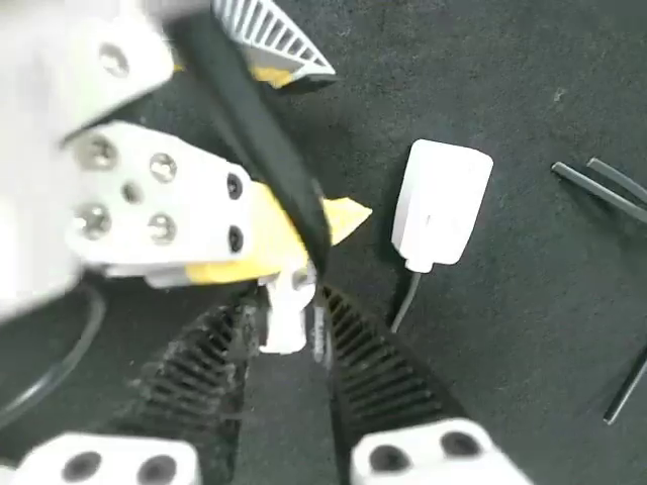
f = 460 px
In this photo, of the spot at (544, 357) and the spot at (413, 406), the more distant one is the spot at (544, 357).
A straight line from the spot at (623, 156) to the spot at (517, 56) would be 71 mm long.
The Euclidean distance from the spot at (317, 106) to the spot at (544, 357) measures 172 mm.
In camera coordinates, the spot at (623, 156) has a depth of 212 mm.
